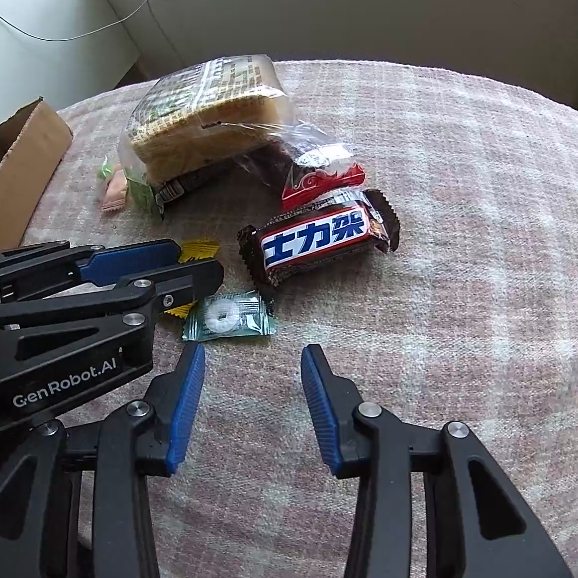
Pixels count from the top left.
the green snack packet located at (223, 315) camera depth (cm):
15.0
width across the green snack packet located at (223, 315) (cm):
2.2
